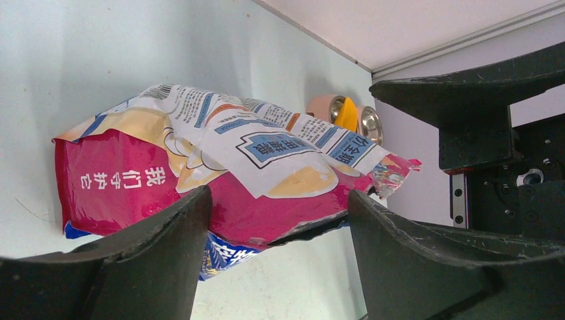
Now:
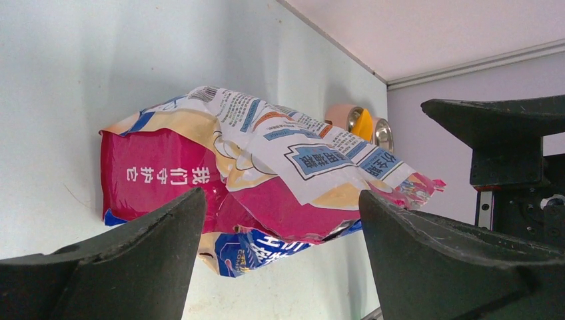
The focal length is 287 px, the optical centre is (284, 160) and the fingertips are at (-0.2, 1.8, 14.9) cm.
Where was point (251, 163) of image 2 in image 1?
[201, 160]
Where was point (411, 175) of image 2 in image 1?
[384, 157]
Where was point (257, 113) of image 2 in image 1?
[210, 107]
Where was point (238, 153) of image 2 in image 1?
[190, 149]
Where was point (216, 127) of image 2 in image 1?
[166, 123]
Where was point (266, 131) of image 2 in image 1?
[218, 124]
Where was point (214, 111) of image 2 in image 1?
[168, 108]
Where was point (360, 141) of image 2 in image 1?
[329, 127]
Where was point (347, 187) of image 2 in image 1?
[307, 172]
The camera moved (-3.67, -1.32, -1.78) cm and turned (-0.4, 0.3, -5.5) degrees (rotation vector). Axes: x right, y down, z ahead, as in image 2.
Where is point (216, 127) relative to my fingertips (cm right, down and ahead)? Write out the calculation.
In image 1: (166, 123)
Lens distortion: small
Without the rotation = (166, 123) rotated by (0.4, -0.3, 5.5) degrees = (168, 110)
Parallax in x = 168 - 216 = -48 px
Pixels from centre = 168 - 284 = -116 px
Depth = (focal length * move right - pixels from centre * move ahead) / parallax = (287 * (-3.67) - (-116) * (-1.78)) / (-48) = (-1053.29 - 206.48) / (-48) = -1259.77 / (-48) = 26.2 cm
Right of the camera = (x - centre x) * depth / focal length = (216 - 284) * 26.2 / 287 = -6.2 cm
Down from the camera = (y - centre y) * depth / focal length = (127 - 160) * 26.2 / 287 = -3.0 cm
Offset = (right, down, depth) - fingertips = (-6.2, -3.0, 26.2) - (-0.2, 1.8, 14.9) = (-6.0, -4.8, 11.3) cm
Between the fingers? no
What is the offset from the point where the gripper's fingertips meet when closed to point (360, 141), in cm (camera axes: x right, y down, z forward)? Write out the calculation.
In image 1: (329, 127)
Lens distortion: small
Without the rotation = (329, 127) rotated by (0.4, -0.3, 5.5) degrees = (331, 129)
Parallax in x = 331 - 360 = -29 px
Pixels from centre = 331 - 284 = 47 px
Depth = (focal length * move right - pixels from centre * move ahead) / parallax = (287 * (-3.67) - 47 * (-1.78)) / (-29) = (-1053.29 - (-83.66)) / (-29) = -969.63 / (-29) = 33.4 cm
Right of the camera = (x - centre x) * depth / focal length = (360 - 284) * 33.4 / 287 = 8.8 cm
Down from the camera = (y - centre y) * depth / focal length = (141 - 160) * 33.4 / 287 = -2.2 cm
Offset = (right, down, depth) - fingertips = (8.8, -2.2, 33.4) - (-0.2, 1.8, 14.9) = (9.0, -4.0, 18.5) cm
Between the fingers? no
